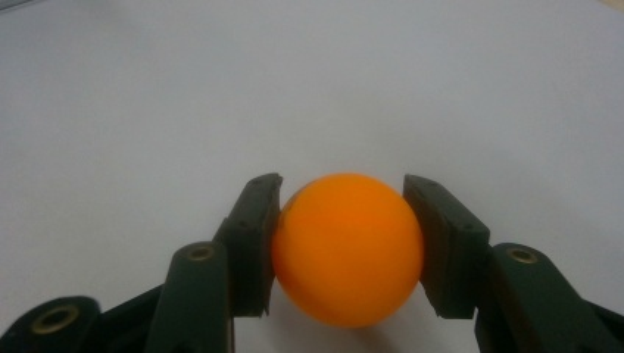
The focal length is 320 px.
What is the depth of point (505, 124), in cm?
16.6
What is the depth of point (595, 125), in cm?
16.7
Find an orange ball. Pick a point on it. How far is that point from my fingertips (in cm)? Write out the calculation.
Where the fingertips would meet: pixel (336, 195), depth ≈ 11.2 cm
Orange ball: pixel (348, 255), depth ≈ 6.6 cm
Forward = object depth - fingertip depth = 6.6 - 11.2 = -4.6 cm
Right of the fingertips ≈ -0.1 cm
Down from the fingertips ≈ 1.0 cm
Distance = sqrt(forward^2 + right^2 + down^2) = sqrt((-4.6)^2 + (-0.1)^2 + 1.0^2) = 4.7 cm
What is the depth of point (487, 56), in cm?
19.3
